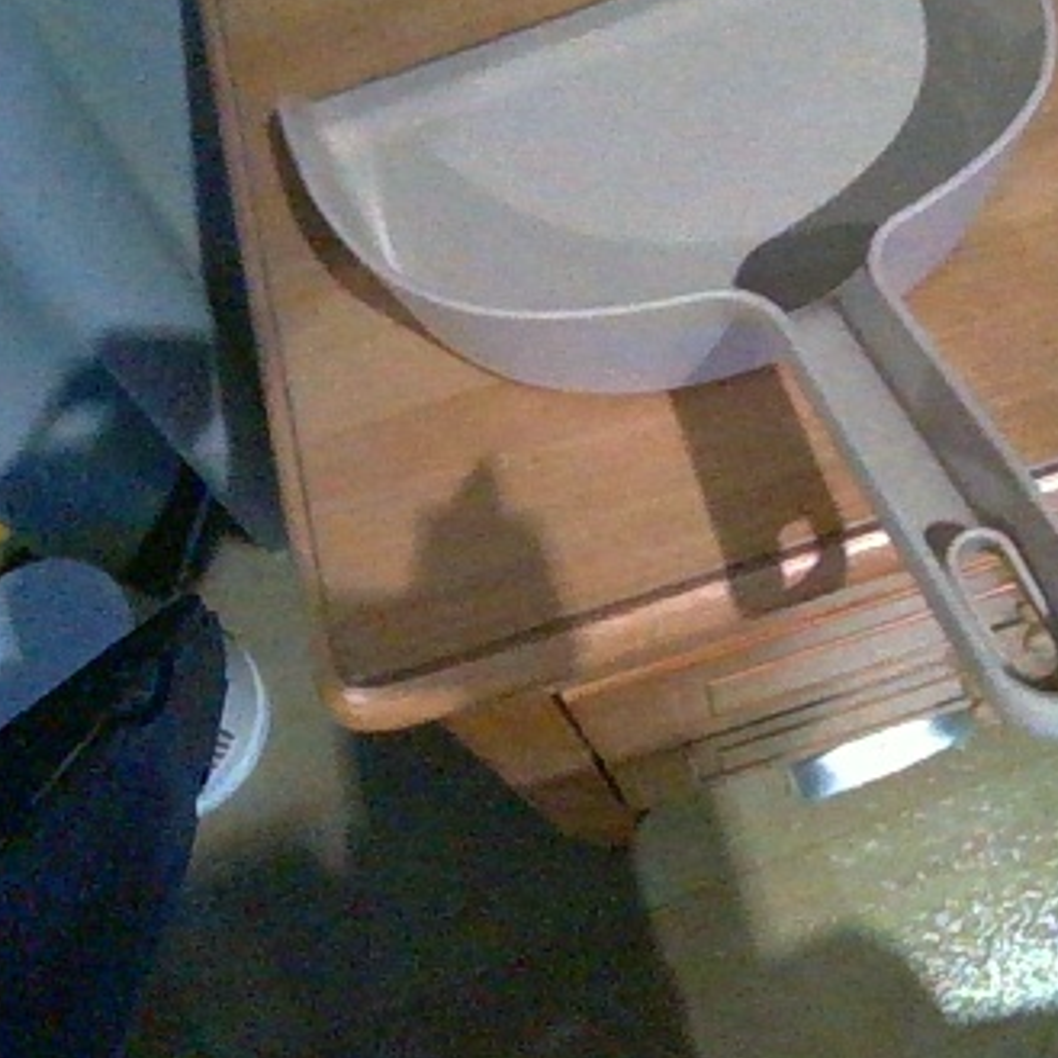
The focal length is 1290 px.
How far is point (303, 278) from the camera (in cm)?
40.5
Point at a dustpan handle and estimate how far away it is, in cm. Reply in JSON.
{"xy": [950, 487], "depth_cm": 27.9}
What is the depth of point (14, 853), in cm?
7.2
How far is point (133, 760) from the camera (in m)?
0.085
